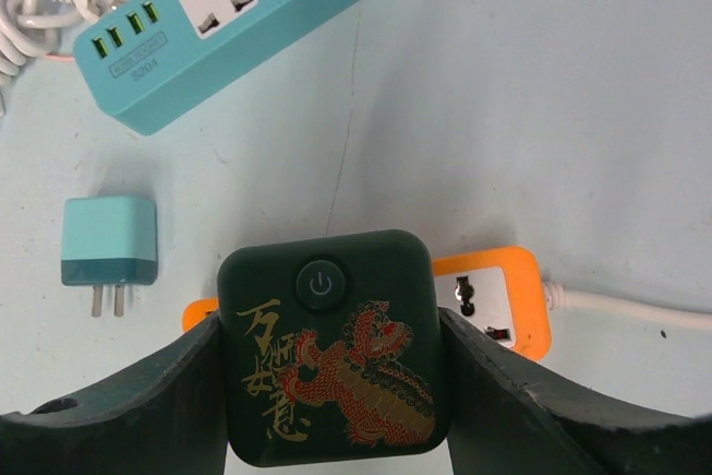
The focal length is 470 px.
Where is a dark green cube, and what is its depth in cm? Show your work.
Position in the image: (333, 355)
Edges: (321, 239), (343, 459)
Size in pixels = sqrt((343 - 321)^2 + (459 - 239)^2) = 221 px
True size: about 5.3 cm
Depth = focal length * true size / size in pixels = 470 * 5.3 / 221 = 11.3 cm
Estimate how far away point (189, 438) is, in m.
0.096
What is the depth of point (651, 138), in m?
0.215
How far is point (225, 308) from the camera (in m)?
0.118
